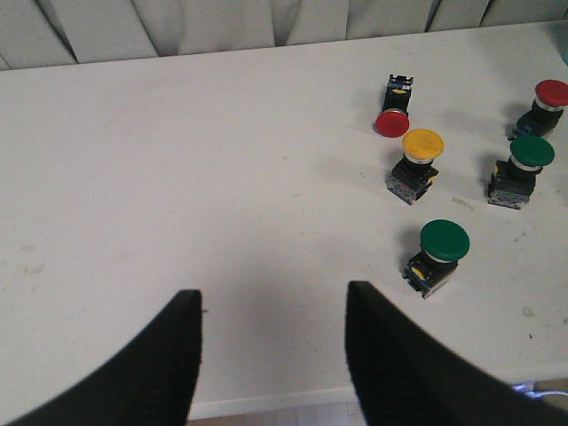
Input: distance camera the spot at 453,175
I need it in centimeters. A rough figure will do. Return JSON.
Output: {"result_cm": 46}
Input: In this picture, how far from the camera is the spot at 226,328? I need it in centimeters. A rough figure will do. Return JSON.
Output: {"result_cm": 37}
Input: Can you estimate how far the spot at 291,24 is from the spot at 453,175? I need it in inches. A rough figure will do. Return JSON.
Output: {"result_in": 11}
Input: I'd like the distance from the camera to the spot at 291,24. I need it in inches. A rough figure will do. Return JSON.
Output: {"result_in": 23}
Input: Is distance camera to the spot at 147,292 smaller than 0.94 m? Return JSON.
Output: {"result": true}
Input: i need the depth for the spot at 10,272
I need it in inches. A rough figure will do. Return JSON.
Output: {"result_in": 16}
